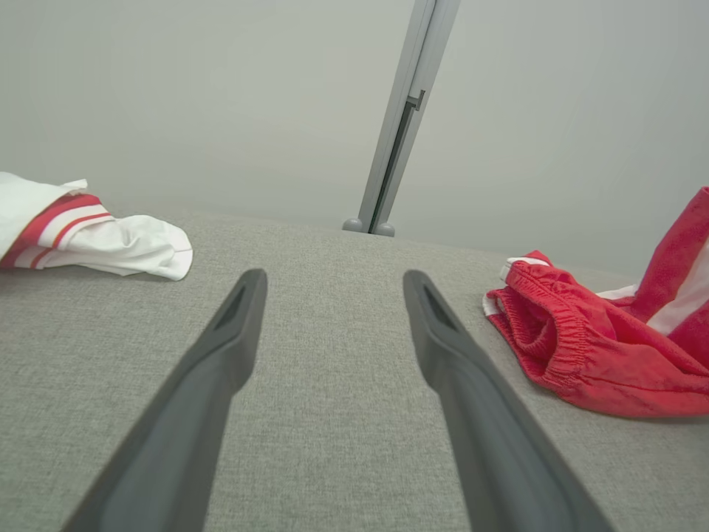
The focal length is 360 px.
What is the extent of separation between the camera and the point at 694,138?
2.314 ft

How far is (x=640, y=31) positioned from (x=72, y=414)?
0.894 metres

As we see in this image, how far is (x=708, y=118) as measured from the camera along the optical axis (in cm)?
68.4

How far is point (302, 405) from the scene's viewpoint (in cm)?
21.4

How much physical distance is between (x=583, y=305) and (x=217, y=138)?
60.9 centimetres

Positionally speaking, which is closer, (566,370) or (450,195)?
(566,370)

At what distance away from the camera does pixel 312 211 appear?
2.399 ft

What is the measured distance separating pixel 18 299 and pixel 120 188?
0.512m

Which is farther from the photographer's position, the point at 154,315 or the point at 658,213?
the point at 658,213

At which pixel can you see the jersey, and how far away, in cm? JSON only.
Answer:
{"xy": [22, 230], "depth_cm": 22.4}

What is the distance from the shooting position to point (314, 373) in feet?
0.770

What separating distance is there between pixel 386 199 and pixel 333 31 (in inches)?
12.32

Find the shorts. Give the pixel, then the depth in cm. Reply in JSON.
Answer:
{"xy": [613, 348], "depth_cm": 24.2}

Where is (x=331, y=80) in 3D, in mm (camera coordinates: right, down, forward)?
(-39, -312, 599)

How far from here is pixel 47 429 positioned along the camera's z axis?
0.566ft

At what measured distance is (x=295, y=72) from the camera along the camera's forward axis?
58.6cm

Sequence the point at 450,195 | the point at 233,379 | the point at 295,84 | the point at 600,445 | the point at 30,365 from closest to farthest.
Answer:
the point at 233,379, the point at 30,365, the point at 600,445, the point at 295,84, the point at 450,195

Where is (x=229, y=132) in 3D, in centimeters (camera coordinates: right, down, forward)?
(-22.2, -23.7, 62.9)

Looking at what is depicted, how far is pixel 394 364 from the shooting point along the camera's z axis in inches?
10.02
